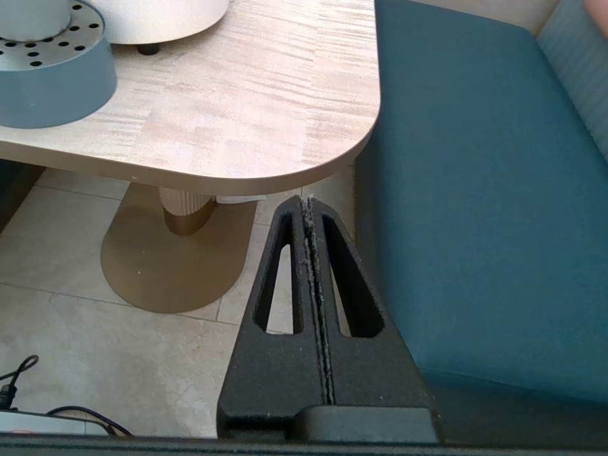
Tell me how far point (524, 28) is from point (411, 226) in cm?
94.7

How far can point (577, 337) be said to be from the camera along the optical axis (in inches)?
24.52

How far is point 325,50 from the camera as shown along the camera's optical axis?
43.1 cm

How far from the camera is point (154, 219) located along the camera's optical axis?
112.2 centimetres

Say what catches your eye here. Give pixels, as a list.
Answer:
- cup [23,15]

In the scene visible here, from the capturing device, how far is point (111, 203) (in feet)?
3.725

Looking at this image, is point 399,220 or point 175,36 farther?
point 399,220

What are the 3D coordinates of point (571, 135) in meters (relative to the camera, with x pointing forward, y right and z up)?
(0.911, 0.563, 0.195)

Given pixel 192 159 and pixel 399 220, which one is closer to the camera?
pixel 192 159

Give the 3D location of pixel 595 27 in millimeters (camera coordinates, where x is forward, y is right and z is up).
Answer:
(986, 660, 457)

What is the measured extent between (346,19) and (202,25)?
0.173 m

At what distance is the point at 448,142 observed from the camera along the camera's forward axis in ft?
2.753

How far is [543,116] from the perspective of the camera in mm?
932

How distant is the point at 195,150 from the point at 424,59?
876 mm

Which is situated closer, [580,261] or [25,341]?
[580,261]

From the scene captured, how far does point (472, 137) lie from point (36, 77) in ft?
2.590

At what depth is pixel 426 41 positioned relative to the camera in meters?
1.078

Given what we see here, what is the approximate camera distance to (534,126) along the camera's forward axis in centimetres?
90.5
